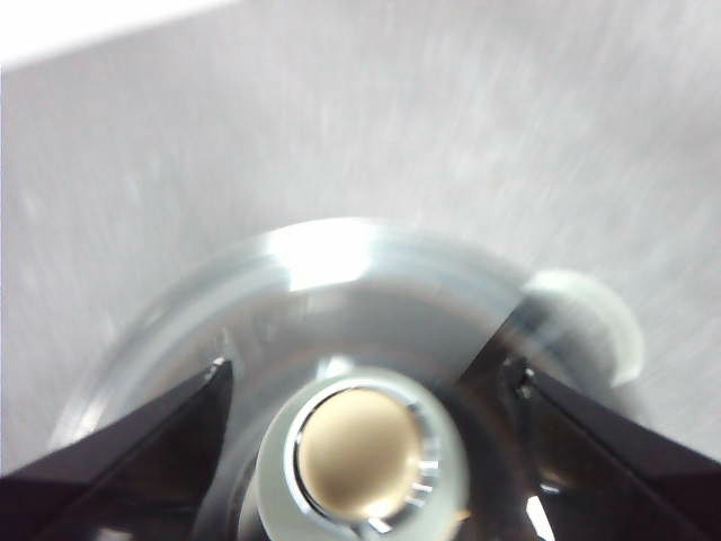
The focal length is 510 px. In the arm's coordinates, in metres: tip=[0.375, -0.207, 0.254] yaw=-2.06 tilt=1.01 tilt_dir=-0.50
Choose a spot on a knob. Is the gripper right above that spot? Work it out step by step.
Knob: at (361, 452)
Where the gripper would land: (367, 432)
Error right in the image ≈ -0.001 m
Error up in the image ≈ -0.006 m
Image right, in the arm's axes = (cos(yaw), sin(yaw)) = (cos(-2.06), sin(-2.06)) = (-0.470, -0.883)
Image up, in the arm's axes = (-sin(yaw), cos(yaw)) = (0.883, -0.470)
Move = error right × image right + error up × image up = -0.001 × (-0.470, -0.883) + (-0.006) × (0.883, -0.470) = (-0.005, 0.004) m
Goal = tip + move = (0.375, -0.207) + (-0.005, 0.004) = (0.370, -0.203) m
Length of the move = √((-0.005)² + 0.004²) = 0.006 m
Lined up (within 0.02 m)? 0.006 < 0.02, so yes
